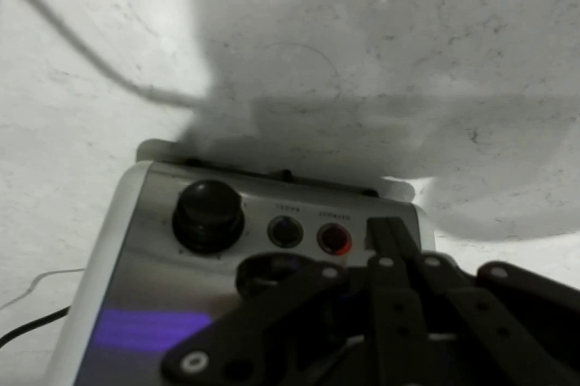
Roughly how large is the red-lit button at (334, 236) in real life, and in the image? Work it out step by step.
Real size ≈ 1.5 cm
Endpoints: (334, 222), (334, 254)
Size in the image = 254 − 222 = 32 px
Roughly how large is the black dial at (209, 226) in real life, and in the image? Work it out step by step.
Real size ≈ 3.1 cm
Endpoints: (204, 180), (212, 253)
Size in the image = √((212 − 204)² + (253 − 180)²) = 73 px
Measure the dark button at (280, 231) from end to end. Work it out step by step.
Real size ≈ 1.6 cm
Endpoints: (267, 231), (302, 231)
Size in the image = 302 − 267 = 35 px
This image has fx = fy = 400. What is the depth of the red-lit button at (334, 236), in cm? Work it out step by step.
Depth = focal length × real size / size in the image = 400 × 1.5 / 32 = 18.8 cm
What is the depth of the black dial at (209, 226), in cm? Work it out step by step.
Depth = focal length × real size / size in the image = 400 × 3.1 / 73 = 17.0 cm
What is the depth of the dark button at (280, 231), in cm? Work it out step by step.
Depth = focal length × real size / size in the image = 400 × 1.6 / 35 = 18.3 cm
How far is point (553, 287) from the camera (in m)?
0.112
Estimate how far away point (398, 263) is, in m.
0.127
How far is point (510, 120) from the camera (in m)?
0.186
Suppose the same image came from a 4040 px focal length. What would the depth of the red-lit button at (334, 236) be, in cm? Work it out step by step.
Depth = focal length × real size / size in the image = 4040 × 1.5 / 32 = 189.4 cm
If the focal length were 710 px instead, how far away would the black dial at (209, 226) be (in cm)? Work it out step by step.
Depth = focal length × real size / size in the image = 710 × 3.1 / 73 = 30.2 cm
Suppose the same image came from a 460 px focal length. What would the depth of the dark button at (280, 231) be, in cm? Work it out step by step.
Depth = focal length × real size / size in the image = 460 × 1.6 / 35 = 21.0 cm
